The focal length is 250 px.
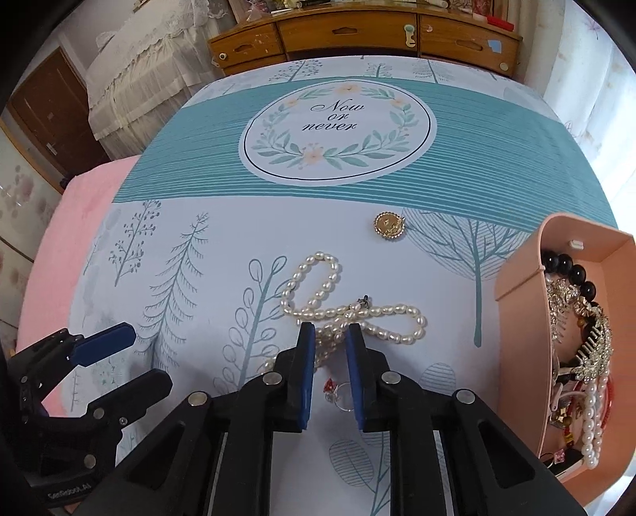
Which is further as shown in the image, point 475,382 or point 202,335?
point 202,335

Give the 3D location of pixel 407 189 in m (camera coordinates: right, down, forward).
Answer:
(0.057, -0.060, 0.162)

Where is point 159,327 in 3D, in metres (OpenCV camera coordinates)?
(-0.134, 0.043, 0.155)

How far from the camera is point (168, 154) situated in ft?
0.838

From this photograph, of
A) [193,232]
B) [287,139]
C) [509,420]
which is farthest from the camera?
[287,139]

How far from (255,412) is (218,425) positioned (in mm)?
18

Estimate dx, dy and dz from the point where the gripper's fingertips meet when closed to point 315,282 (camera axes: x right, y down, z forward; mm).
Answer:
(-9, -31, 18)

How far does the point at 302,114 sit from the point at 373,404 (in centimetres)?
27.0

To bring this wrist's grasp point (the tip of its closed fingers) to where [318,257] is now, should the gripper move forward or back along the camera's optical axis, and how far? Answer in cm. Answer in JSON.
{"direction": "forward", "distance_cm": 2.4}

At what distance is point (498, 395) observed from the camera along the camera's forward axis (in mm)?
101

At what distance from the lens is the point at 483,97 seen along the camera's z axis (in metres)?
0.205

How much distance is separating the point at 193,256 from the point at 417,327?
16.9 centimetres

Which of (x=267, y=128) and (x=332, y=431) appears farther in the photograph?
(x=267, y=128)

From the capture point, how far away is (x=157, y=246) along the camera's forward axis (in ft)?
0.616

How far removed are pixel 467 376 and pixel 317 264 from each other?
11.2 cm

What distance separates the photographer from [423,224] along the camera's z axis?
15.0cm

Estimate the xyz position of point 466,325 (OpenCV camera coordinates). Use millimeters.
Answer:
(79, 30, 121)

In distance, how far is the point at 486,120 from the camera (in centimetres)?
18.5

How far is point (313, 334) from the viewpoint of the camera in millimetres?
113

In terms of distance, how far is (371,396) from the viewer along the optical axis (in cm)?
7.3

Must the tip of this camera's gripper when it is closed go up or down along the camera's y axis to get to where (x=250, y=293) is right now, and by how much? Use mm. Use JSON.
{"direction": "up", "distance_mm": 23}

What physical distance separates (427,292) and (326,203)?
0.299ft

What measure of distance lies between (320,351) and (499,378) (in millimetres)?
108

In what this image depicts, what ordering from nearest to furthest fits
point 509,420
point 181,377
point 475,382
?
1. point 509,420
2. point 475,382
3. point 181,377

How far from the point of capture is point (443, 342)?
4.73 inches

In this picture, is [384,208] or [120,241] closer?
[384,208]

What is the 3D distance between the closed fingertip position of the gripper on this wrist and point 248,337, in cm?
5.2
